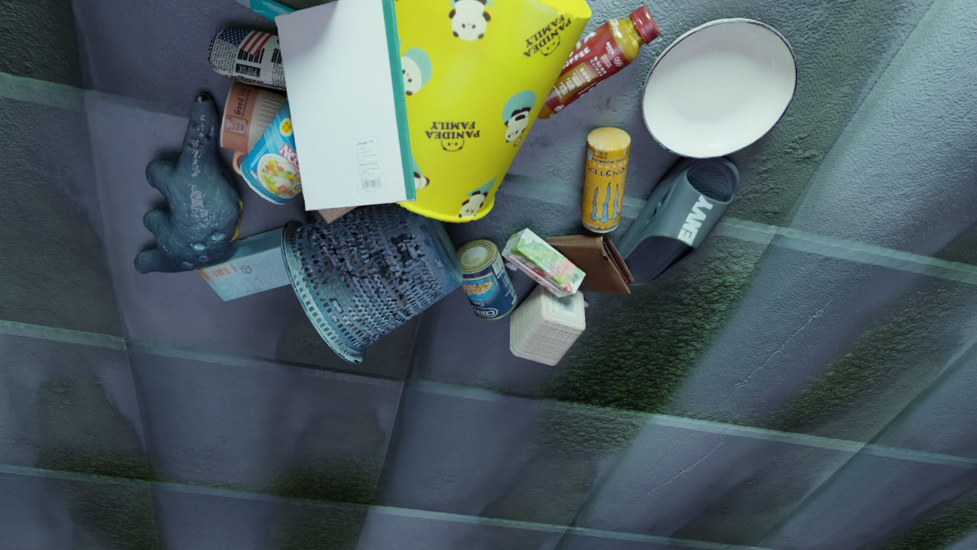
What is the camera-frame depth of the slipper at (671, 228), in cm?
103.6
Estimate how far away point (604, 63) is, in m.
0.83
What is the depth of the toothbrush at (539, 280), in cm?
114.9
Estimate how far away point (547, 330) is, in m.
1.10
